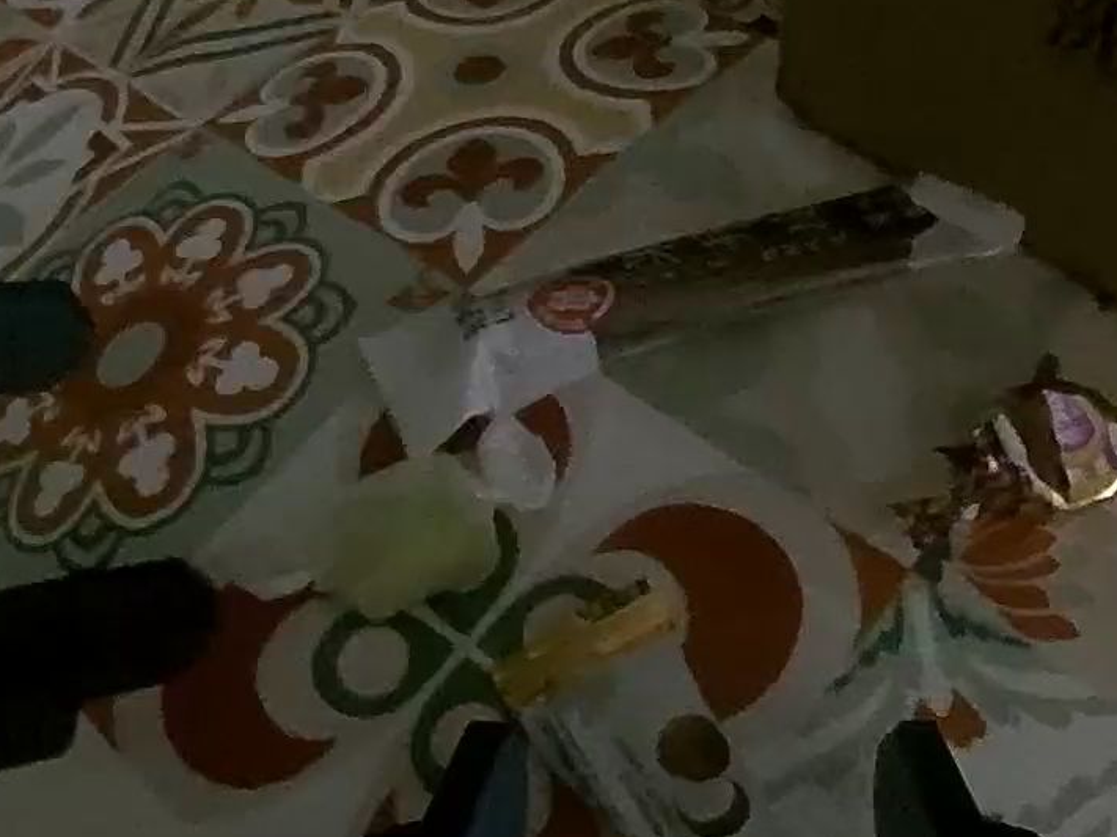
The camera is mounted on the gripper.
Prompt: what's the camera-frame offset from the long dark snack bar at pixel (765, 267) to the pale green wrapped candy at pixel (412, 539) (left/right, up/down, forward/back)? Give it in centimeters.
Response: left by 5.2 cm, then down by 4.3 cm, then back by 1.9 cm

Prompt: Taking the long dark snack bar as the fixed target, in which direction, right or left, must the foil-wrapped candy at pixel (1062, 445) travel within the frame?
Response: left

Prompt: Does the pale green wrapped candy at pixel (412, 539) measure under 4.4 cm across? Reply YES or NO.
Response: YES

Prompt: Which way does the foil-wrapped candy at pixel (1062, 445) have to go in the picture to reach the long dark snack bar? Up or down?
Response: up

